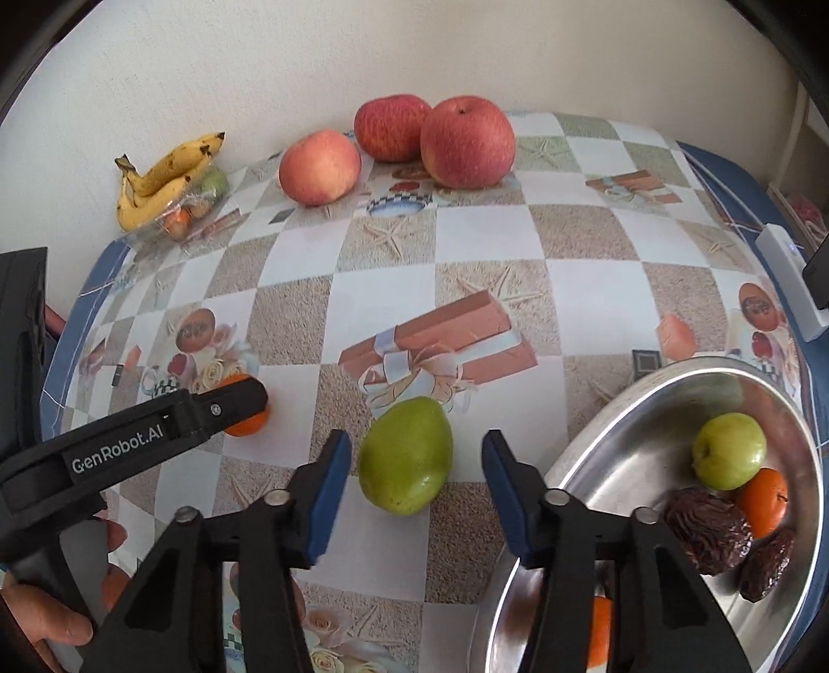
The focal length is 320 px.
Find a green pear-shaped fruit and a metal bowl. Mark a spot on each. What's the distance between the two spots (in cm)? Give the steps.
Green pear-shaped fruit: pixel (404, 464), depth ≈ 11.3 cm
Metal bowl: pixel (631, 454), depth ≈ 11.8 cm
Offset across the image ≈ 10.6 cm
Depth offset = 11.8 - 11.3 = 0.5 cm
Straight-line distance = √(offset across the image² + depth offset²) = √(10.6² + 0.5²) = 10.6 cm
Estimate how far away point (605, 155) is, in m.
0.216
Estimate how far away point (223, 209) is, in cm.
30.2
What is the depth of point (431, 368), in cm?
15.9
